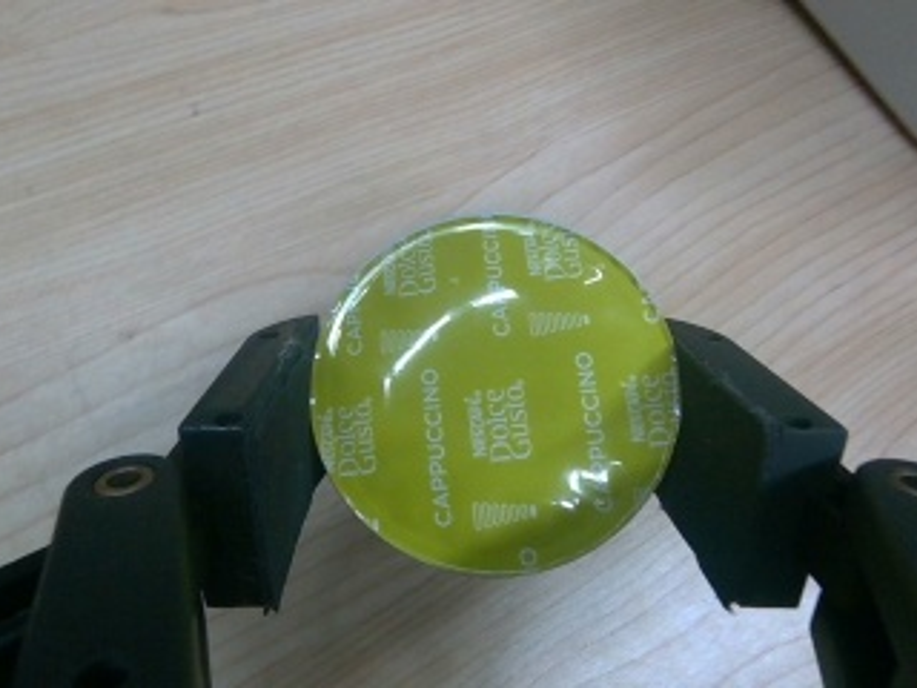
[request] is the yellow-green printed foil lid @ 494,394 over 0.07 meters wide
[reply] No
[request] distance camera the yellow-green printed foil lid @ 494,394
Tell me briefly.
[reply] The distance between the lens and the yellow-green printed foil lid @ 494,394 is 7.8 centimeters.
